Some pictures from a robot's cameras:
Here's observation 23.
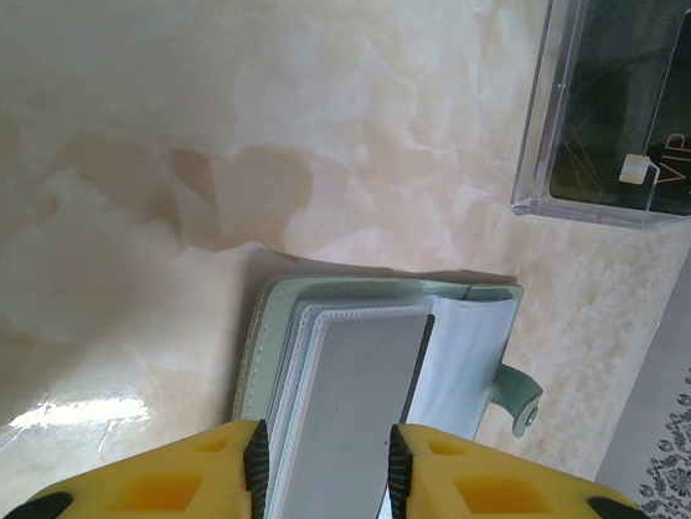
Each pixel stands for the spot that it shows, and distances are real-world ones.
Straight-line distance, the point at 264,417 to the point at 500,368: 148 mm.
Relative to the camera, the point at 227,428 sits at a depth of 84 mm.
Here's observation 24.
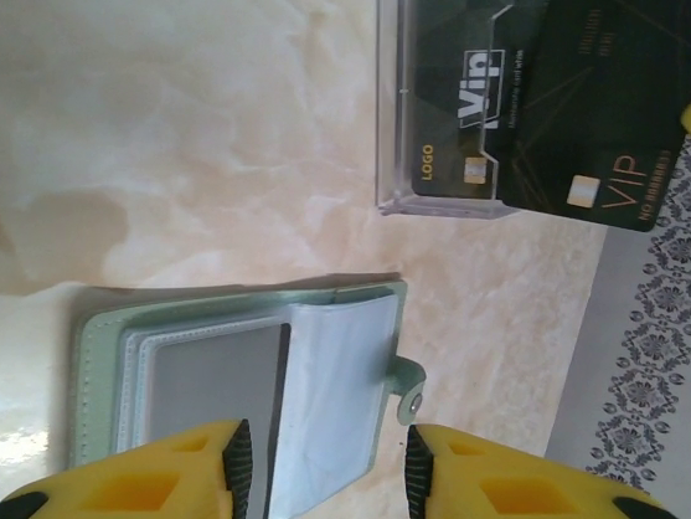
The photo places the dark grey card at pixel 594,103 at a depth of 182 mm.
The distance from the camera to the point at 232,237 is 160 mm.
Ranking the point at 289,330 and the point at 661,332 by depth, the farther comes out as the point at 661,332.
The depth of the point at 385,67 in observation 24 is 202 mm.
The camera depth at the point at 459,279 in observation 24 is 300 mm.
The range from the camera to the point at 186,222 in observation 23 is 104 mm.
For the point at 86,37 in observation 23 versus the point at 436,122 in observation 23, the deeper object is the point at 436,122 in observation 23.
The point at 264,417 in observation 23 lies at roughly 126 mm from the camera.
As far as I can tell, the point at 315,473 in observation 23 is 141 mm from the camera.
